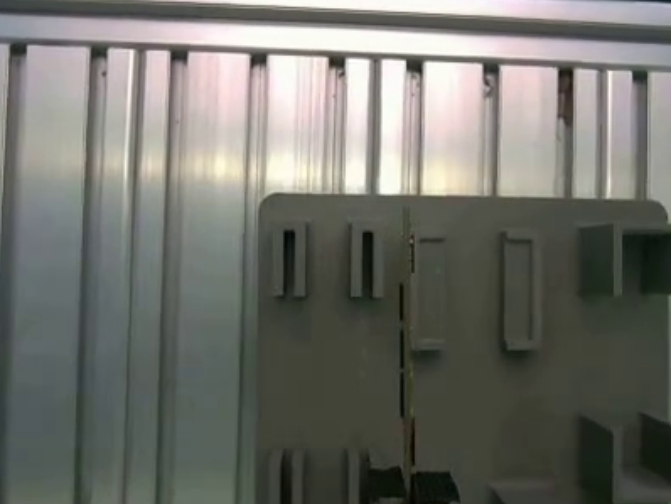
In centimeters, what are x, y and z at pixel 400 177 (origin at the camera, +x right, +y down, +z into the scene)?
(3.3, -3.8, 33.9)

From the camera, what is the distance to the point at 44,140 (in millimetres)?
337

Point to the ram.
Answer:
(412, 336)

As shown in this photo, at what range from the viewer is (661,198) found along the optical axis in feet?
1.12

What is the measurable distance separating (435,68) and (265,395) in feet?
0.61

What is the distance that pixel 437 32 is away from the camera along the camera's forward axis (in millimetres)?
341

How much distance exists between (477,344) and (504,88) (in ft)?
0.43

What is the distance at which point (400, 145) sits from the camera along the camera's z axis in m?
0.34

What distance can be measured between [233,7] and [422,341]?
19.2 centimetres

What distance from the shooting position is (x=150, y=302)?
0.34 m

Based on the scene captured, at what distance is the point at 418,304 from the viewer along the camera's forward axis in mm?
321

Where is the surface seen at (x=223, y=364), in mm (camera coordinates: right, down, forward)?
(-55, 56, 336)

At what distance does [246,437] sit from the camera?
334 mm

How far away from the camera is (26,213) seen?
1.103 feet

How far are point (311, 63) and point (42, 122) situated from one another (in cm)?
13.7

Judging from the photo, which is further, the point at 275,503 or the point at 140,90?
the point at 140,90
